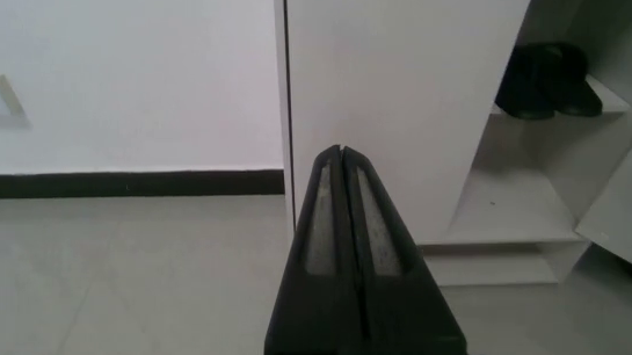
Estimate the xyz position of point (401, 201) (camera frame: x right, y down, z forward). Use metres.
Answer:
(0.122, 0.034, 0.546)

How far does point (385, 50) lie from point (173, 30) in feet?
1.364

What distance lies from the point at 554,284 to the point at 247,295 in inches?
22.73

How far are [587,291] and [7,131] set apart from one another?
116.8cm

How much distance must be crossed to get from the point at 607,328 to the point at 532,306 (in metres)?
0.120

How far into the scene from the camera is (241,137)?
783 mm

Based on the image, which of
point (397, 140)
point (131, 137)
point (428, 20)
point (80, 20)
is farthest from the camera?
point (131, 137)

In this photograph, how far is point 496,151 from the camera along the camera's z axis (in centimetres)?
78.1

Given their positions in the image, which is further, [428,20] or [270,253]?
[270,253]

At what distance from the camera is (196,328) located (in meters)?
0.646

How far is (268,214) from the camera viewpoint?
83.2 cm

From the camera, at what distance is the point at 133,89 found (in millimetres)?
706

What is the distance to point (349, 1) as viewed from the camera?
0.358 metres

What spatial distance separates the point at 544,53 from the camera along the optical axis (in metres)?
0.588

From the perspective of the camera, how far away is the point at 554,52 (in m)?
0.590

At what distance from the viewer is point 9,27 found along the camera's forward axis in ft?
2.055

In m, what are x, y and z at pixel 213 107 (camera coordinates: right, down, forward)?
(-0.199, -0.136, 0.736)

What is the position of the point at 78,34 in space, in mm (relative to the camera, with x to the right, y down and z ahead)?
(-405, -244, 637)

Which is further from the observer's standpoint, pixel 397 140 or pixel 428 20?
pixel 397 140

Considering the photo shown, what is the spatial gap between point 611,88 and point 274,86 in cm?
53.8

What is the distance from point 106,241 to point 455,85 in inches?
28.42

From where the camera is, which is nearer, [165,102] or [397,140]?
[397,140]

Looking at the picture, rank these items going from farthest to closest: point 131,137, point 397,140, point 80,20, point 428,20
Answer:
point 131,137, point 80,20, point 397,140, point 428,20
